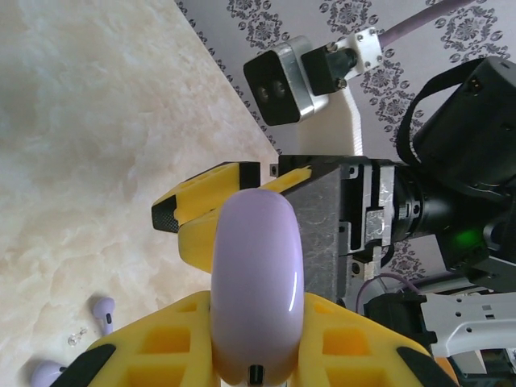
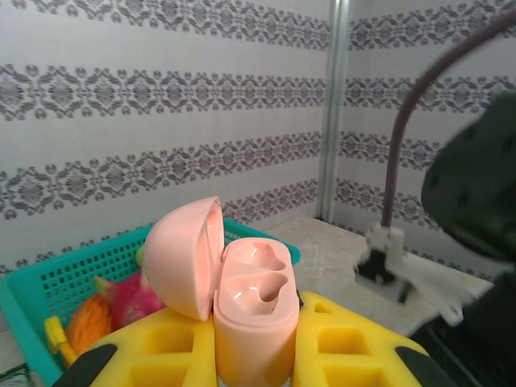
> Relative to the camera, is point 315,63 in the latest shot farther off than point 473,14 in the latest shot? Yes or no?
Yes
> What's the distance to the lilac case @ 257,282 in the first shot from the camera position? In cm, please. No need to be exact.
About 6cm
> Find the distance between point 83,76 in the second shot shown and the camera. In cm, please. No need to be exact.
About 46cm
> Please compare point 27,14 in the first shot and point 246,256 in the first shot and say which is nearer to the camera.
Point 246,256 in the first shot
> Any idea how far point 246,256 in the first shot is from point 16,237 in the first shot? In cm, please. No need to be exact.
About 22cm
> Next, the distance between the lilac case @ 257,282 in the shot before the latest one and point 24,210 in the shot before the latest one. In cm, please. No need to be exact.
About 23cm
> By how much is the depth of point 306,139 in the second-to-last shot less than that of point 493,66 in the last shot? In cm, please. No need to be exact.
40cm
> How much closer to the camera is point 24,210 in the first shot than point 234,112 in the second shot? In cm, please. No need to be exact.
44cm
